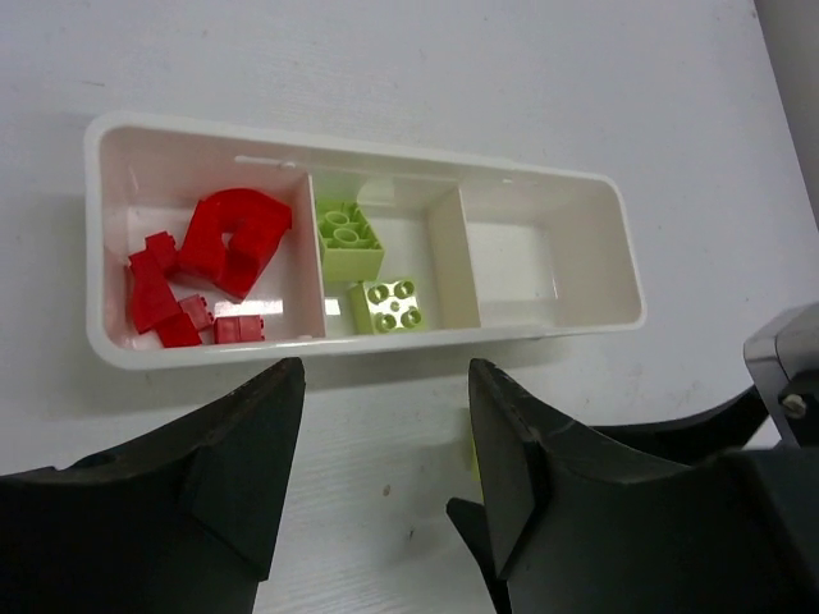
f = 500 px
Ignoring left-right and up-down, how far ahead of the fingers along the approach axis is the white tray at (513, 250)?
about 16.7 cm
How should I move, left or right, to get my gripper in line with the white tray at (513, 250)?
right
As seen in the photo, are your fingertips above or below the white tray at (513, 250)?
below
